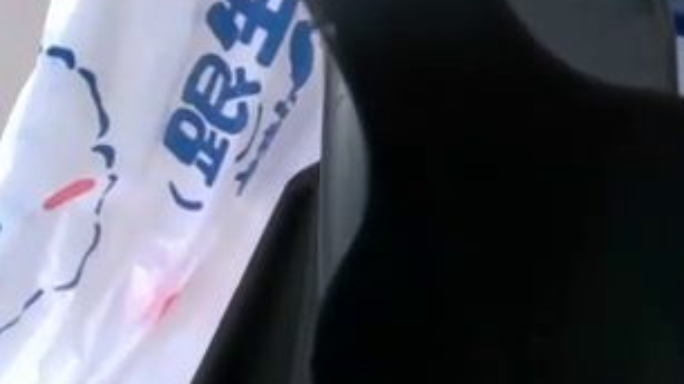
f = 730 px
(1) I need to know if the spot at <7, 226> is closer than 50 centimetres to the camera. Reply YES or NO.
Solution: YES
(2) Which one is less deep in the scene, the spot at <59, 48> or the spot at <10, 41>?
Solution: The spot at <59, 48>
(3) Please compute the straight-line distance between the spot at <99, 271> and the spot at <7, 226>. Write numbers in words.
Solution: Three centimetres
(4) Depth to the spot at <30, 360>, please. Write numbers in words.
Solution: Twenty-one centimetres
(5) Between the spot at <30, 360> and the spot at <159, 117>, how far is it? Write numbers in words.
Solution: Eight centimetres
